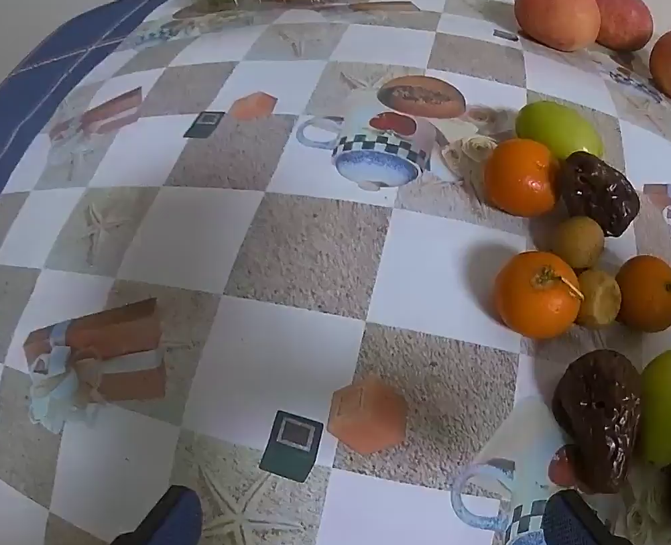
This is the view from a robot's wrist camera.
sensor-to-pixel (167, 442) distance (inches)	5.9
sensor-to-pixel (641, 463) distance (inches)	4.9
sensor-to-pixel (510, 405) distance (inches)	5.7
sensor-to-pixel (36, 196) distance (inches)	9.5
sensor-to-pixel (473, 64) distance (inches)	9.8
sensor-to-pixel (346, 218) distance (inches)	7.7
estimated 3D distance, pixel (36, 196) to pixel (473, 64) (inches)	12.4
